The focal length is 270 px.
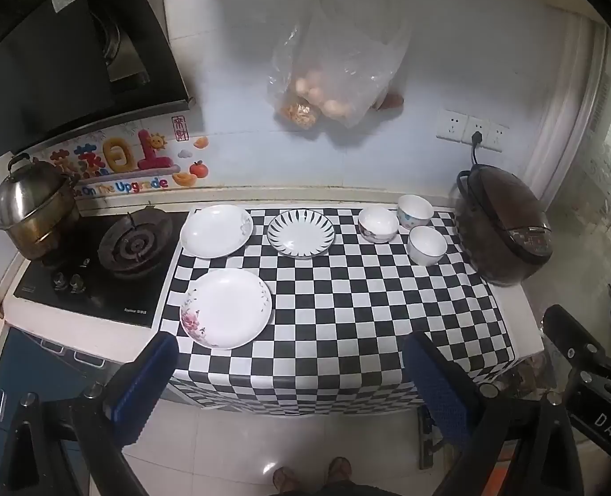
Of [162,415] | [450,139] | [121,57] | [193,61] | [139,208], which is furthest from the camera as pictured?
[162,415]

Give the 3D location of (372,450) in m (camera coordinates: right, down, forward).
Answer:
(0.325, 0.926, 0.967)

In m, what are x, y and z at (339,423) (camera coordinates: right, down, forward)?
(0.172, 0.815, 1.062)

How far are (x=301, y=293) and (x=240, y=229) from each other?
27.5 centimetres

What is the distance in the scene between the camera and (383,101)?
576 mm

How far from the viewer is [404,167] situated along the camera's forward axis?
2.543 ft

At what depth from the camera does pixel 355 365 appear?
0.509 m

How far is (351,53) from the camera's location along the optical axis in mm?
473

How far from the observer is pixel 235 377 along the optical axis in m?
0.484

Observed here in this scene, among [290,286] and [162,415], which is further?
[162,415]

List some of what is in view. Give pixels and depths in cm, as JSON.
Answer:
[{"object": "striped plate", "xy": [300, 234], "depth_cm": 75.8}, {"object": "floral plate", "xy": [226, 309], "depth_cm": 58.9}, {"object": "white plate", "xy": [216, 231], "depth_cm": 75.7}]

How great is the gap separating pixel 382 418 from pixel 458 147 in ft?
3.883

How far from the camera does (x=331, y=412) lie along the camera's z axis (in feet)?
2.255

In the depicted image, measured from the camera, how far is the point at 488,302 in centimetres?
60.5

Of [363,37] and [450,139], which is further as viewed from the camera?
[450,139]

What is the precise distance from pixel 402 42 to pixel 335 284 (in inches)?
22.95

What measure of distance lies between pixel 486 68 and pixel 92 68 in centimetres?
93.2

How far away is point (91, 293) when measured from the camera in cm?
57.8
